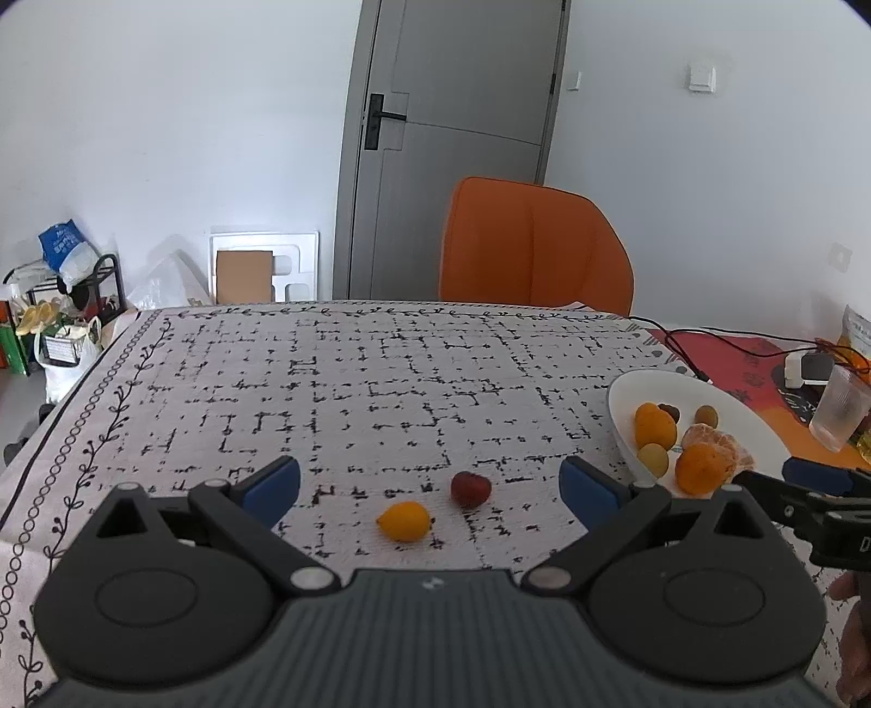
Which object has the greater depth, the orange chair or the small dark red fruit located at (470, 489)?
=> The orange chair
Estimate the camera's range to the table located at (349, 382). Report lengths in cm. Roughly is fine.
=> 35 cm
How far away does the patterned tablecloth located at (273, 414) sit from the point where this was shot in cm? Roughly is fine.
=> 29 cm
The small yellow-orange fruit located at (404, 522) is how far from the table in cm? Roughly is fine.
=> 16 cm
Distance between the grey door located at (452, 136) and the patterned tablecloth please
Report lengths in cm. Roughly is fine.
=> 157 cm
